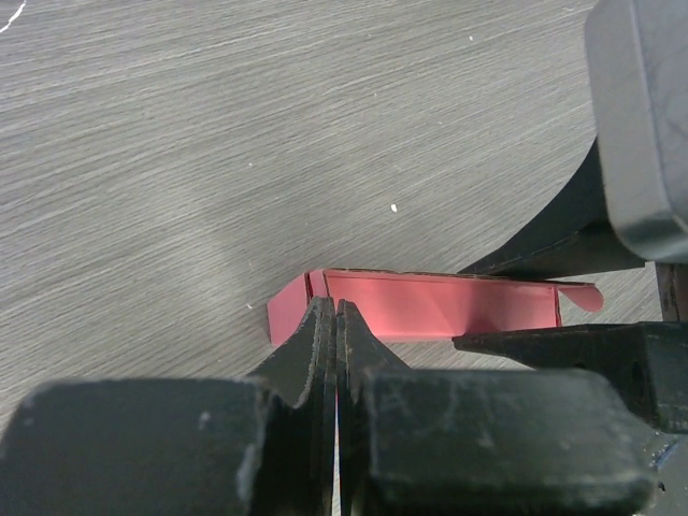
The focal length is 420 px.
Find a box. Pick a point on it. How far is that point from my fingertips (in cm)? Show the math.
Where the fingertips would meet: pixel (335, 312), depth ~ 14.9 cm
Box: pixel (430, 305), depth ~ 18.0 cm
Ahead = object depth - fingertip depth = 18.0 - 14.9 = 3.1 cm
Right of the fingertips ~ 4.0 cm
Down from the fingertips ~ 0.1 cm
Distance = sqrt(ahead**2 + right**2 + down**2) = sqrt(3.1**2 + 4.0**2 + 0.1**2) = 5.1 cm
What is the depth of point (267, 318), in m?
0.236
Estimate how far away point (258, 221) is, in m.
0.247
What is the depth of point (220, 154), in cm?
24.9
